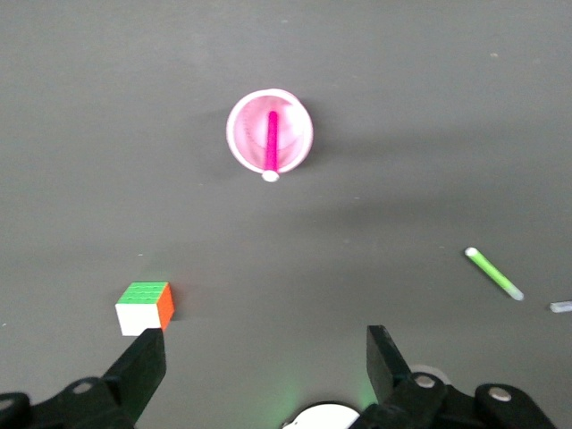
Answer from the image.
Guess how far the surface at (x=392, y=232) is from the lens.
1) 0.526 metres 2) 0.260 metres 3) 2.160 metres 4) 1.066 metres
1
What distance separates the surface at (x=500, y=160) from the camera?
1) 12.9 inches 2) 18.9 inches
2
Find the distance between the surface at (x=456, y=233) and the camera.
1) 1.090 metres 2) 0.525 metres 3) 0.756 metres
2
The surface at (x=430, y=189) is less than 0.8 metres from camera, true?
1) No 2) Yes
2
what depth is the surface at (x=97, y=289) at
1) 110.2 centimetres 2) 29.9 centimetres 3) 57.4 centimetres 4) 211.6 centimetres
3
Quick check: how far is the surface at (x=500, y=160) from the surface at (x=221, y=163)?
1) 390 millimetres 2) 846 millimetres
1
